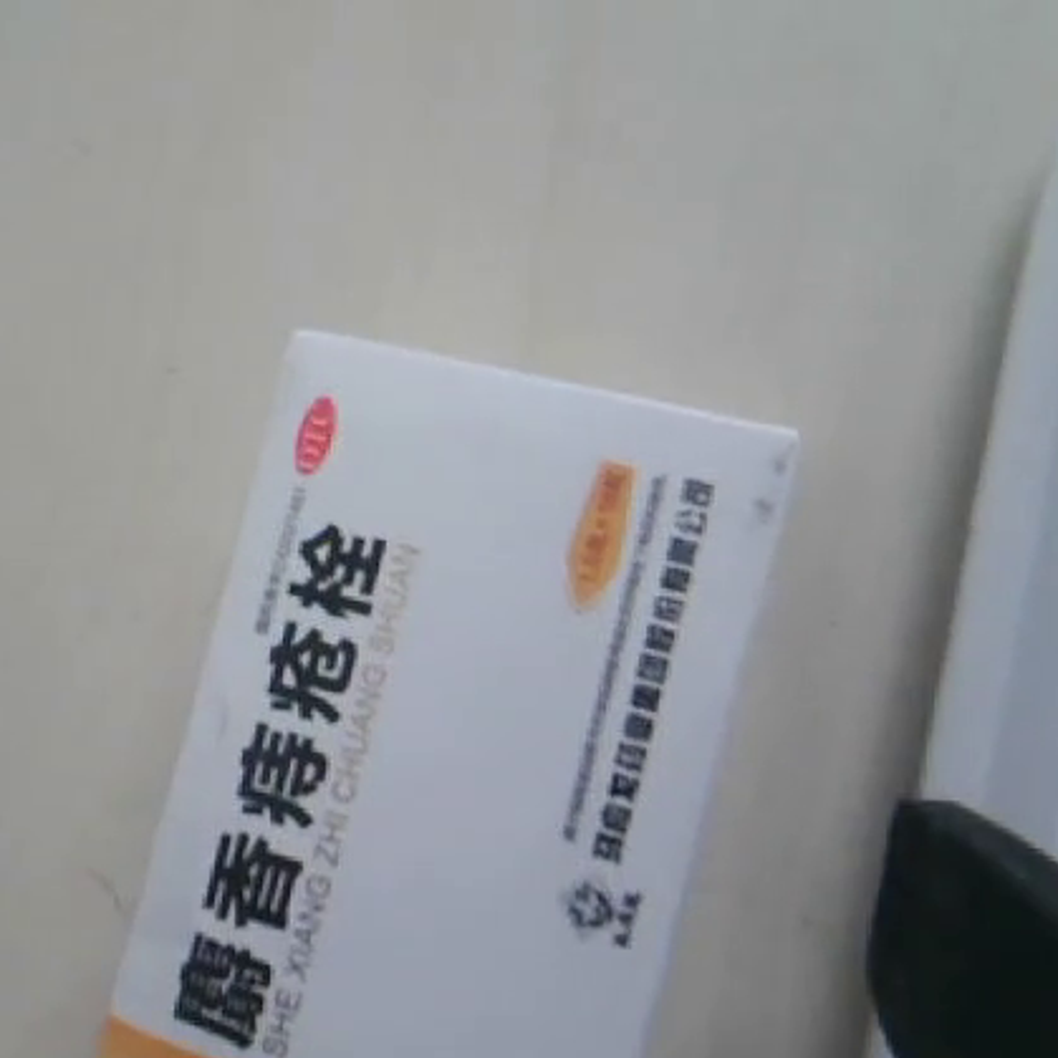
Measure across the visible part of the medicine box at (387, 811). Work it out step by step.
Real span ≈ 5.4 cm
Edge pixels: (180, 759), (684, 888)
Span in the image = √((684 - 180)² + (888 - 759)²) = 520 px
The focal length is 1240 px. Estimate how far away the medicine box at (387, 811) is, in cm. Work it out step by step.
Depth = focal length · real span / span in the image = 1240 · 5.4 / 520 = 12.9 cm
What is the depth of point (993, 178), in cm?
15.7
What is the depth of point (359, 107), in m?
0.181
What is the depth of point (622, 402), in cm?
12.9
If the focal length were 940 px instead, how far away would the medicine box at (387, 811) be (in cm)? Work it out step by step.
Depth = focal length · real span / span in the image = 940 · 5.4 / 520 = 9.8 cm
